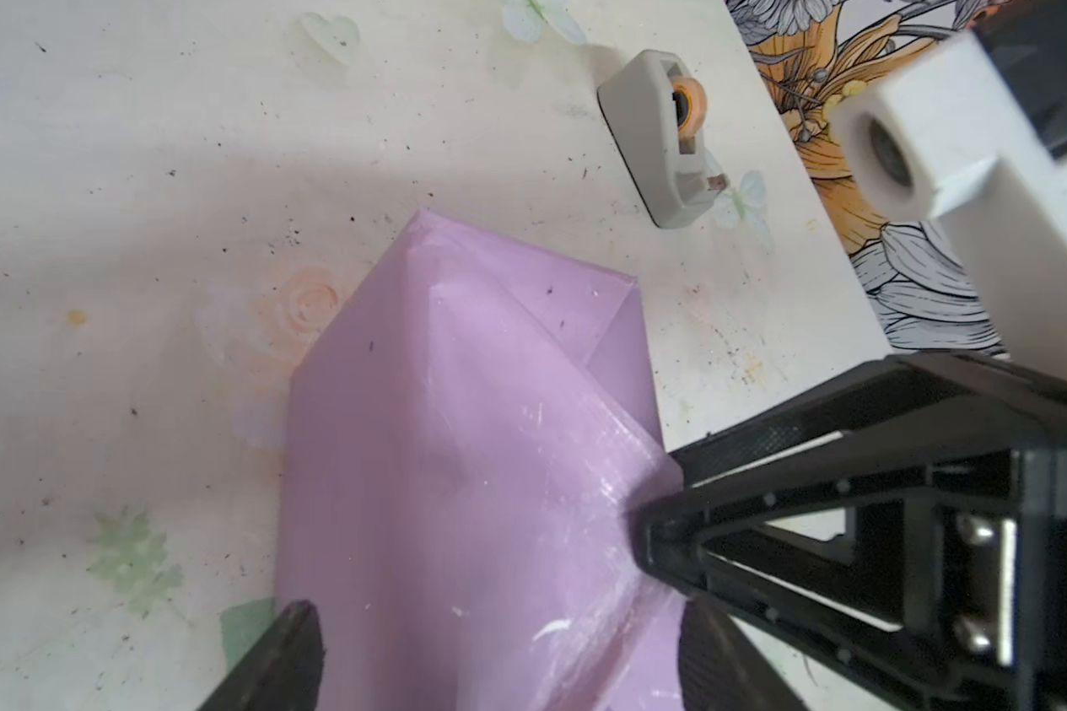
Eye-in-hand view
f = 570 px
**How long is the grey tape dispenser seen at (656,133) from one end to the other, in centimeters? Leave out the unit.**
12.0

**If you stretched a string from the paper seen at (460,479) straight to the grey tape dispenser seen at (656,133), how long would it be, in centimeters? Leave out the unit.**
35.2

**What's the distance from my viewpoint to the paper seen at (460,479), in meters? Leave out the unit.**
0.123

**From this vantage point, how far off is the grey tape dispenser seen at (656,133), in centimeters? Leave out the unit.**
41.5

